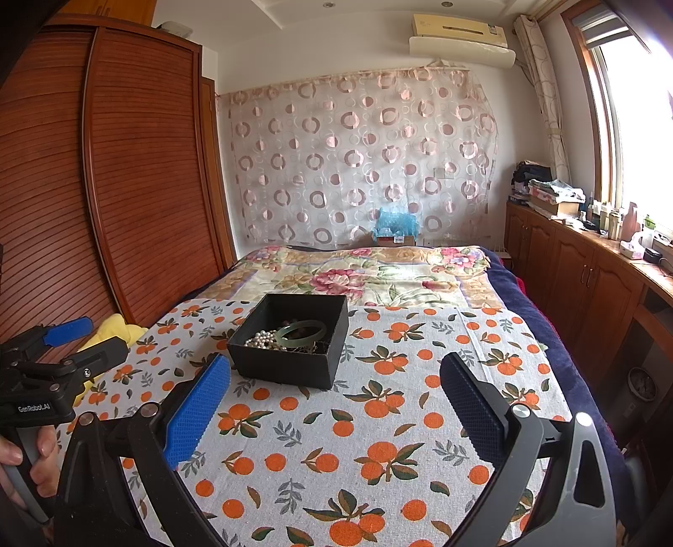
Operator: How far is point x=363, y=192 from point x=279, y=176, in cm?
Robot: 72.4 centimeters
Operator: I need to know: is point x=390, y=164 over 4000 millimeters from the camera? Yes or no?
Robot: no
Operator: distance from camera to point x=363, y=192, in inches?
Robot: 79.5 inches
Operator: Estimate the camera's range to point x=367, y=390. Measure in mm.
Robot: 281 millimeters
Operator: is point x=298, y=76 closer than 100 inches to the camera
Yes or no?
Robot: yes
